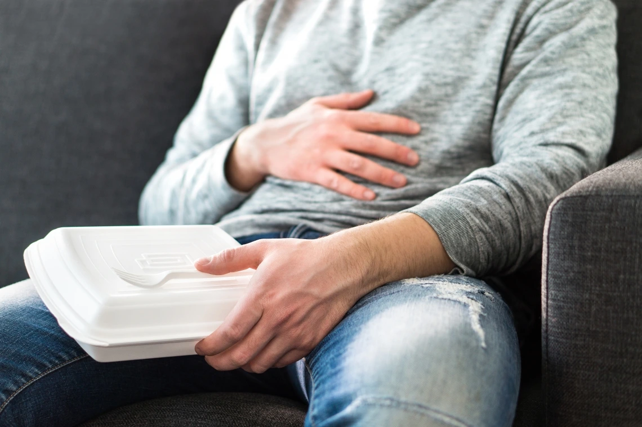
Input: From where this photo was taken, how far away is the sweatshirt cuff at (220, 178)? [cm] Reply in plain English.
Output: The camera is separated from the sweatshirt cuff at (220, 178) by 107.7 centimetres.
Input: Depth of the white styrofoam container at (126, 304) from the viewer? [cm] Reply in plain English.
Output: The depth of the white styrofoam container at (126, 304) is 69.2 centimetres.
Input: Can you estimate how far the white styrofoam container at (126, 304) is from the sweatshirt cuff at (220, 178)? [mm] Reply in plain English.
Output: The white styrofoam container at (126, 304) lies at a distance from the sweatshirt cuff at (220, 178) of about 403 millimetres.
